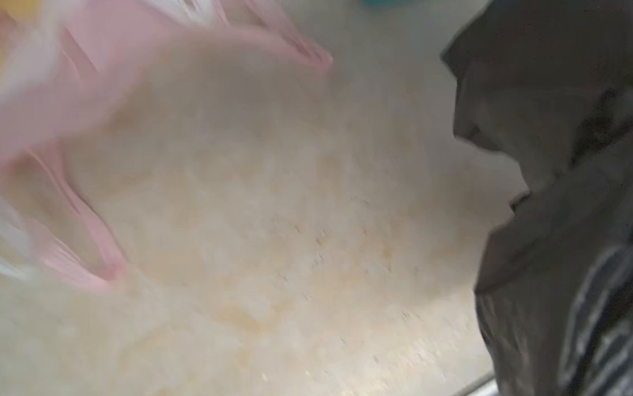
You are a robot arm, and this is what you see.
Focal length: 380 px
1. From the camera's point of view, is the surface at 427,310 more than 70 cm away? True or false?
false
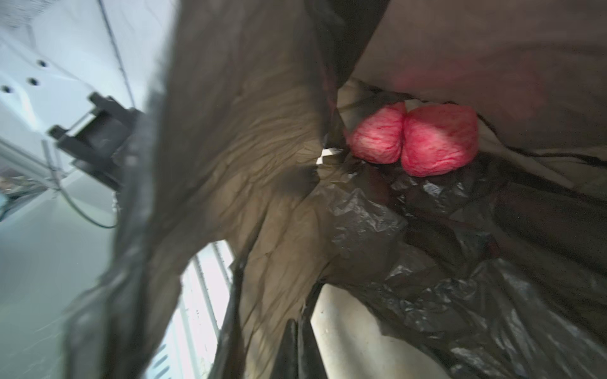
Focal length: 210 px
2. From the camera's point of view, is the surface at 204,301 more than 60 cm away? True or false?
false
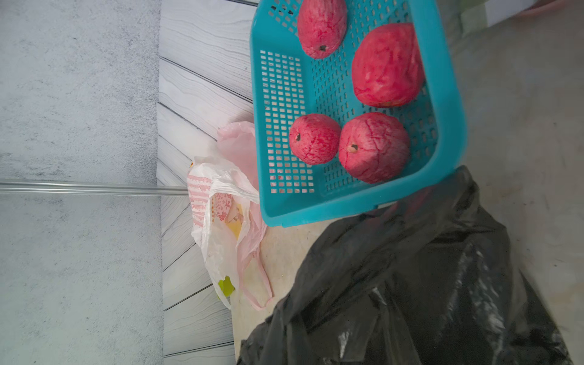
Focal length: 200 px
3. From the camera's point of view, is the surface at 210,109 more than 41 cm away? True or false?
true
